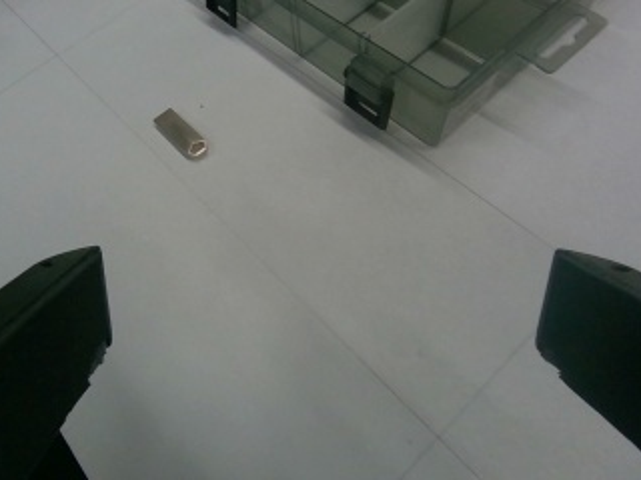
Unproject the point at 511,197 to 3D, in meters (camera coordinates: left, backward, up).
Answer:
(-0.086, -0.206, 0.020)

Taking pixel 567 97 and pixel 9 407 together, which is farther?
pixel 567 97

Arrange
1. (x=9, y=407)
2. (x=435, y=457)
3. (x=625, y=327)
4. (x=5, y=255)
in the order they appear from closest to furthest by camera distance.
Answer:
(x=9, y=407) < (x=625, y=327) < (x=435, y=457) < (x=5, y=255)

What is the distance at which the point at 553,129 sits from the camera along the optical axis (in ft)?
0.725

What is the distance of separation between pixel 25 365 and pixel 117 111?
216 millimetres

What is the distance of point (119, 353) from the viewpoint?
18.2 cm

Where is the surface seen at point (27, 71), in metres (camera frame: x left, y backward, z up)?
(0.186, -0.259, 0.108)

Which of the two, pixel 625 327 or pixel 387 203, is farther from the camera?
pixel 387 203

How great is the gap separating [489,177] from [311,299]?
0.102 meters

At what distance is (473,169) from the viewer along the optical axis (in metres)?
0.213

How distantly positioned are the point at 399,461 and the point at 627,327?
111mm

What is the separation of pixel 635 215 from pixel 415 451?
0.139m

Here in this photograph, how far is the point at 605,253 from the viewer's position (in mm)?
193

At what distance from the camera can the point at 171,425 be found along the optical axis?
0.169 metres

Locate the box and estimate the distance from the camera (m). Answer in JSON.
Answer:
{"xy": [419, 49], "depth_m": 0.238}

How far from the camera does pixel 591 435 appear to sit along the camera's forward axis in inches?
6.46

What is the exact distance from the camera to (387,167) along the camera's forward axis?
21.5 cm

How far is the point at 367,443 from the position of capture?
0.164 m
